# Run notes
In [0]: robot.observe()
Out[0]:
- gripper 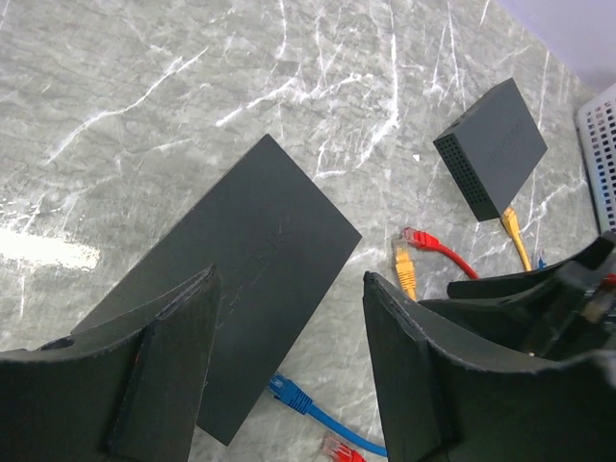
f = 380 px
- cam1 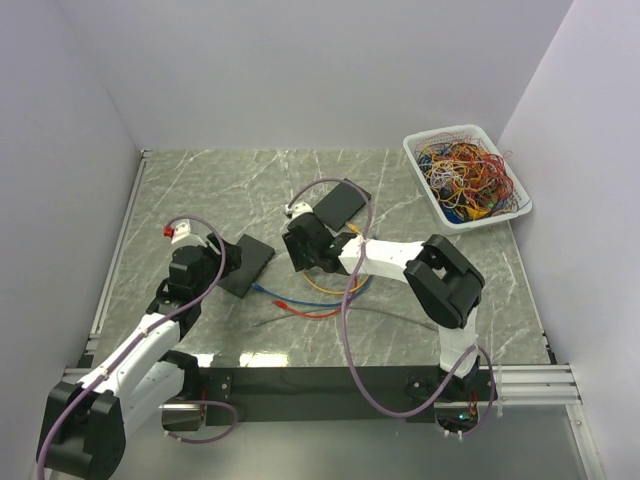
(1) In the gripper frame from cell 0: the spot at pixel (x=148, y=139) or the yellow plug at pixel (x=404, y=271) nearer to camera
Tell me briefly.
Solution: The nearer one is the spot at pixel (x=148, y=139).
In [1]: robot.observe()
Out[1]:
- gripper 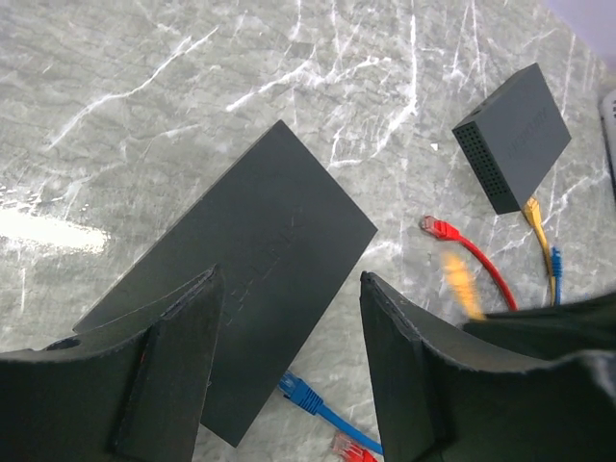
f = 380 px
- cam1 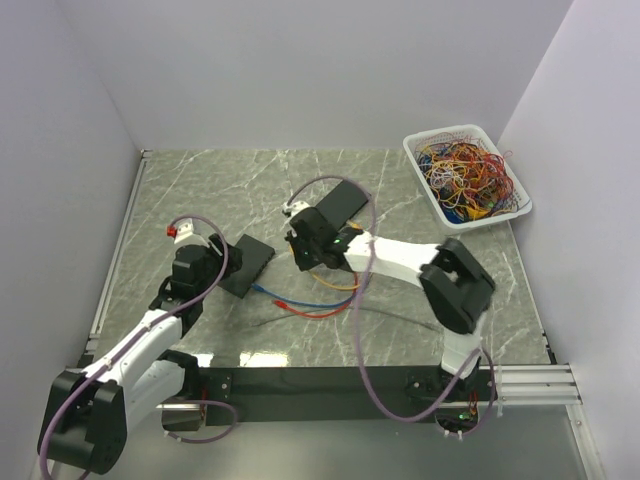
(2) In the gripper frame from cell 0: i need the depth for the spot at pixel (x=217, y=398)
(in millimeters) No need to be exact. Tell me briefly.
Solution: 200 mm, roughly.
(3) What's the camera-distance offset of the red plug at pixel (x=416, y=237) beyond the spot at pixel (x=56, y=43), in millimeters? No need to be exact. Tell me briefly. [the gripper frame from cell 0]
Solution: That's about 115 mm.
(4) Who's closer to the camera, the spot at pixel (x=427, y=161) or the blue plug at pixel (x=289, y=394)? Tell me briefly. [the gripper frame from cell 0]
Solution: The blue plug at pixel (x=289, y=394) sits closer.
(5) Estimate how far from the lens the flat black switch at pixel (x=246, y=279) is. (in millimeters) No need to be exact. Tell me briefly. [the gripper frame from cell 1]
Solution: I'd say 205 mm.
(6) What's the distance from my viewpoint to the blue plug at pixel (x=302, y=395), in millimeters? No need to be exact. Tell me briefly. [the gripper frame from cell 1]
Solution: Depth: 222 mm.
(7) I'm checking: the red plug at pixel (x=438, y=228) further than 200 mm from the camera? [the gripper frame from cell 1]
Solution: Yes.
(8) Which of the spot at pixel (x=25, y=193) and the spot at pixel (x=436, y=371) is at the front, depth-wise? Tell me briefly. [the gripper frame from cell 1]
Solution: It's the spot at pixel (x=436, y=371).
